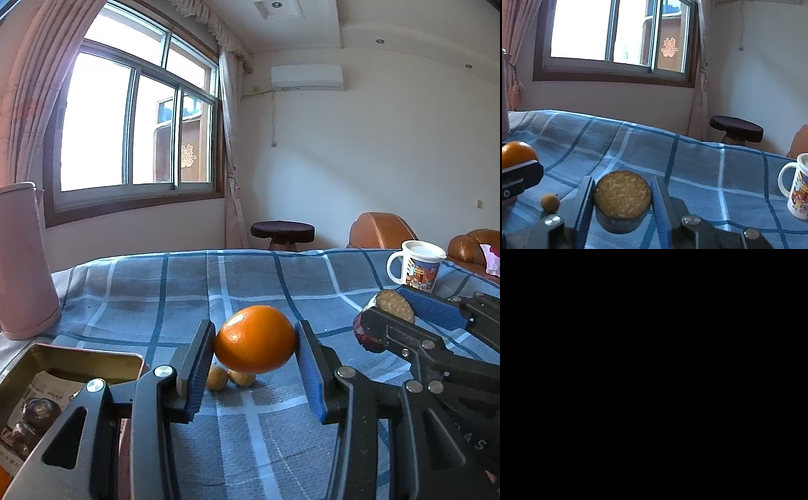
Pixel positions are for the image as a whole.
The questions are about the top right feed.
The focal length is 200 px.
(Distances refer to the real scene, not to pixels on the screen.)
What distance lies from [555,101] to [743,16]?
7.807 feet

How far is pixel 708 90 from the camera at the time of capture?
263.6cm

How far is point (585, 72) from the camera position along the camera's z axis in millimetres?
1312

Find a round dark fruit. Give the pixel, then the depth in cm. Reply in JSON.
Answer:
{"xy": [622, 196], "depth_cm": 10.6}

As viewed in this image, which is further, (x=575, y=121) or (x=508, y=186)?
(x=575, y=121)

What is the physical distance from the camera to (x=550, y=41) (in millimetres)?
1079

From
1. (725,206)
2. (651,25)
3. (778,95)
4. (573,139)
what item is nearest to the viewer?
(725,206)

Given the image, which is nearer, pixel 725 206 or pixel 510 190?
pixel 510 190

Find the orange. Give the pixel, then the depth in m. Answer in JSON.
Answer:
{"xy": [515, 154], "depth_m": 0.118}

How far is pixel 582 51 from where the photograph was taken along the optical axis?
135.3 cm

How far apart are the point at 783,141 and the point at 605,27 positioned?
2.201 metres

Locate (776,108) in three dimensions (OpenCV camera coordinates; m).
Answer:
(1.448, -0.191, 2.064)

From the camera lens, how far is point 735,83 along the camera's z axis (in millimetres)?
2387

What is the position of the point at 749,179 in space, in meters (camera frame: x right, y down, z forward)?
(0.191, 0.104, 0.361)

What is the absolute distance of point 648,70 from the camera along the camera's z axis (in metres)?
1.916

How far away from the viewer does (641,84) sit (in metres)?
1.769

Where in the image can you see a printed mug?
[806, 190]

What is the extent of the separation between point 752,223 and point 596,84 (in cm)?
135.8

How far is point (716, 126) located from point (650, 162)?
1.779 m

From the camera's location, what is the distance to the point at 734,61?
7.719ft
